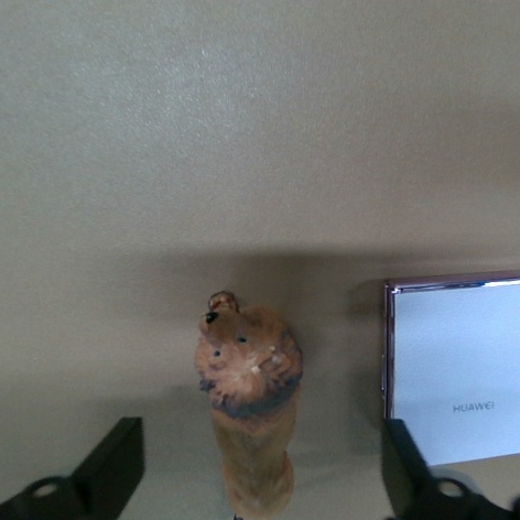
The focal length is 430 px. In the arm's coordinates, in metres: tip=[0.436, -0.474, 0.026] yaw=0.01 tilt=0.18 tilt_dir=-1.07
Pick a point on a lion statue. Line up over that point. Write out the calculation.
Lion statue: at (247, 418)
Going straight down, the gripper lands at: (263, 430)
Offset right in the picture ≈ -0.006 m
Offset up in the picture ≈ 0.010 m
Picture right, in the arm's axes = (cos(yaw), sin(yaw)) = (cos(0.01), sin(0.01)) = (1.000, 0.010)
Picture up, in the arm's axes = (-sin(yaw), cos(yaw)) = (-0.010, 1.000)
Move = offset right · picture right + offset up · picture up = -0.006 · (1.000, 0.010) + 0.010 · (-0.010, 1.000) = (-0.006, 0.010) m
Goal = tip + move = (0.436, -0.474) + (-0.006, 0.010) = (0.430, -0.464) m
Distance to move = √((-0.006)² + 0.010²) = 0.012 m
Lined up already (within 0.02 m)? 0.012 < 0.02, so yes
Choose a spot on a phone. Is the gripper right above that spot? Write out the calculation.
Phone: at (469, 368)
Going straight down, the gripper lands at: (263, 430)
Offset right in the picture ≈ 0.094 m
Offset up in the picture ≈ 0.008 m
Picture right, in the arm's axes = (cos(yaw), sin(yaw)) = (cos(0.01), sin(0.01)) = (1.000, 0.010)
Picture up, in the arm's axes = (-sin(yaw), cos(yaw)) = (-0.010, 1.000)
Move = offset right · picture right + offset up · picture up = 0.094 · (1.000, 0.010) + 0.008 · (-0.010, 1.000) = (0.094, 0.009) m
Goal = tip + move = (0.436, -0.474) + (0.094, 0.009) = (0.530, -0.465) m
Distance to move = √(0.094² + 0.009²) = 0.094 m
Lined up (within 0.02 m)? 0.094 ≥ 0.02, so no
